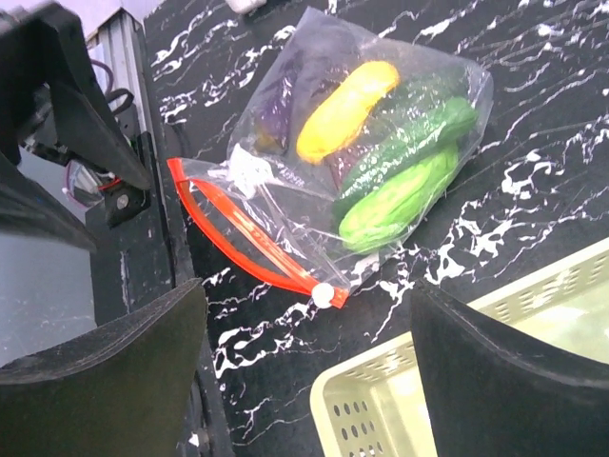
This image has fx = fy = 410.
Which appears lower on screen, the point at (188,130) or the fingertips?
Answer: The fingertips.
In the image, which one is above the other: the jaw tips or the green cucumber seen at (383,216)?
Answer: The green cucumber seen at (383,216).
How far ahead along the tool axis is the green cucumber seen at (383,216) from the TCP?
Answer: About 140 millimetres.
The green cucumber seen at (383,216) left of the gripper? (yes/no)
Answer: no
